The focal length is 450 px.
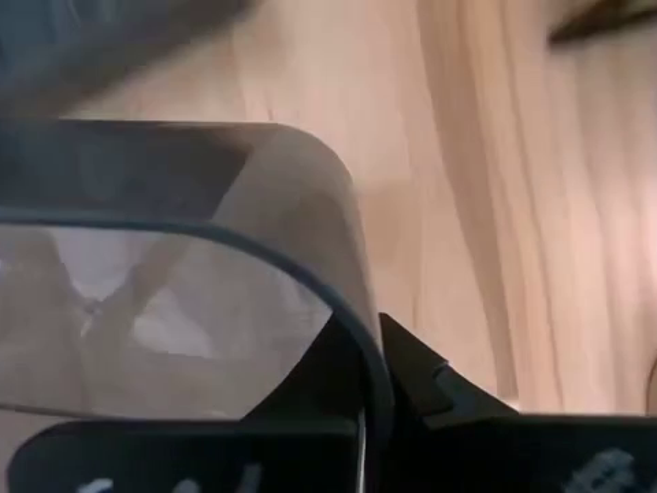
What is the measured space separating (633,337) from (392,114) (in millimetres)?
212

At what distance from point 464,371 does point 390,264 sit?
8.6 cm

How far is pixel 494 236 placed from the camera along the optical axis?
0.279 metres

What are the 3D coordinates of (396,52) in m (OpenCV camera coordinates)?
(0.040, -0.115, 0.264)

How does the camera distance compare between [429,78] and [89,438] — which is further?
[429,78]

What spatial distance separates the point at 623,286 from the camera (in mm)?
285

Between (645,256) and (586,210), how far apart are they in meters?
0.050

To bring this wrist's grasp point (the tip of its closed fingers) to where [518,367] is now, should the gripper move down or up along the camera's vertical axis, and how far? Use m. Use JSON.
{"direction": "down", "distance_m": 0.060}

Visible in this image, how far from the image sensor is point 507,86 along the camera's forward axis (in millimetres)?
268

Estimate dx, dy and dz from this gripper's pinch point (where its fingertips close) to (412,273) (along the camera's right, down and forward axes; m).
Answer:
(0.044, -0.002, 0.171)

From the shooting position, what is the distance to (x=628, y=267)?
284mm

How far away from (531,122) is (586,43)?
2.18 inches

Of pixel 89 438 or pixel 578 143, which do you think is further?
pixel 578 143

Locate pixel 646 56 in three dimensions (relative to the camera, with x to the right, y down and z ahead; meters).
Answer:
(0.189, -0.112, 0.265)

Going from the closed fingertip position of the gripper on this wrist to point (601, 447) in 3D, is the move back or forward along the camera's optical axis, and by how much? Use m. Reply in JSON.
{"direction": "back", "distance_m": 0.074}

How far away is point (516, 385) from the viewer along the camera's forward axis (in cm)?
29.1

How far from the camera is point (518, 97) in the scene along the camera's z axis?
269 mm

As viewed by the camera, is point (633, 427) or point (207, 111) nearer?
point (633, 427)

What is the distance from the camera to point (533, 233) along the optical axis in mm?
279

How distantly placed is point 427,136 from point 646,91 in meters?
0.134

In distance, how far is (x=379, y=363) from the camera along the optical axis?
0.256 feet

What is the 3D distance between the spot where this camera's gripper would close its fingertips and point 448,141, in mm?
193

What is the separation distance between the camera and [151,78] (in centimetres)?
26.3

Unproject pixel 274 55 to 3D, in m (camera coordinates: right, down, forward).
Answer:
(-0.032, -0.114, 0.263)

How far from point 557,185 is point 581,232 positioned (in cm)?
3.3
